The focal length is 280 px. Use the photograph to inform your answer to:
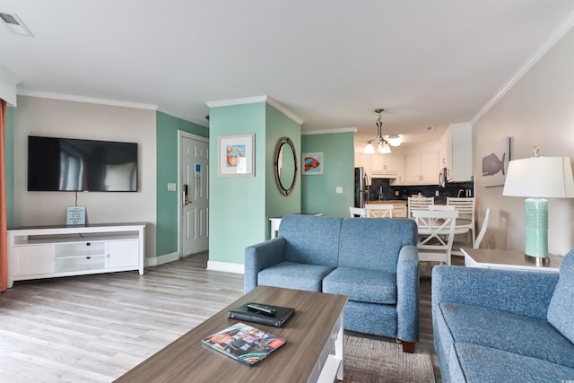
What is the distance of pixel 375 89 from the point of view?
350cm

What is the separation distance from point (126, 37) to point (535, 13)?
10.4ft

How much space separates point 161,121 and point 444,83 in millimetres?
4015

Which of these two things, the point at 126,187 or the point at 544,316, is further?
the point at 126,187

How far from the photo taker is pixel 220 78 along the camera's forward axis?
3.21 meters

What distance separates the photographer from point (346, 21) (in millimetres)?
2111

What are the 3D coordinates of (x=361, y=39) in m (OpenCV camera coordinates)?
(0.63, -1.28, 2.36)

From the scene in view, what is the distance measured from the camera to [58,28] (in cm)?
225

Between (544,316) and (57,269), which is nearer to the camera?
(544,316)

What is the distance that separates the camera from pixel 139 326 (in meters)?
2.32

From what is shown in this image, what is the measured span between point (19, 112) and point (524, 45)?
5.63m

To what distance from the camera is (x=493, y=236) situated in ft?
12.7

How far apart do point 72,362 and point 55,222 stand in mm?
2656

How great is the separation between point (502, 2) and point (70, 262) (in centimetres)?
508

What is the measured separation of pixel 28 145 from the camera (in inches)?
141

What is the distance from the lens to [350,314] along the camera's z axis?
207 cm

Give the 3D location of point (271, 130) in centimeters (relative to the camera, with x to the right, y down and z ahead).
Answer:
(-23, -88, 404)

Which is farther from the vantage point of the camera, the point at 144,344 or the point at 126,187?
the point at 126,187

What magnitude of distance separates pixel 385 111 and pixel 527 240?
293 centimetres

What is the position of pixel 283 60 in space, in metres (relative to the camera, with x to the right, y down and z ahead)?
(-0.03, -1.29, 2.76)

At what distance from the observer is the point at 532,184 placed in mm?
1830

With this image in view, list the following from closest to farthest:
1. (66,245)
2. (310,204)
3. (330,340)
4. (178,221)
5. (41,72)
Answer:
(330,340), (41,72), (66,245), (178,221), (310,204)

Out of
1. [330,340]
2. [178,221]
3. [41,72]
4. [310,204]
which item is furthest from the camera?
[310,204]
